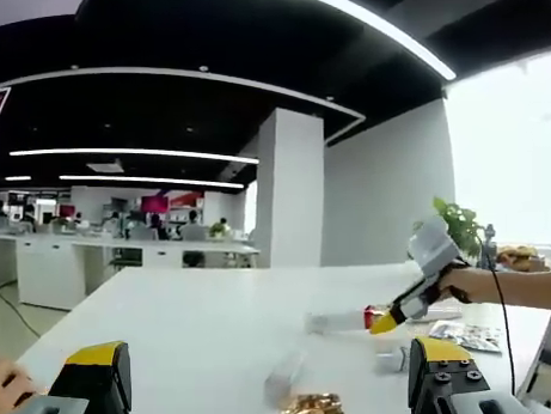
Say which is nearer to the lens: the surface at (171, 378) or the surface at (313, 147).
surface at (171, 378)
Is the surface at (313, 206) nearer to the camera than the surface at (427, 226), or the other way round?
surface at (427, 226)
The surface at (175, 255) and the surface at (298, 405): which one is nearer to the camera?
surface at (298, 405)
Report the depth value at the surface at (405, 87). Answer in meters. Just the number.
2.53
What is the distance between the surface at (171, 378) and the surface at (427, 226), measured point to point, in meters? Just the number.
0.40
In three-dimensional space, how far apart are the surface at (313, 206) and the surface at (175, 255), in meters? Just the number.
1.79
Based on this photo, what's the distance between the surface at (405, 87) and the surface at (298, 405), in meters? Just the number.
3.25
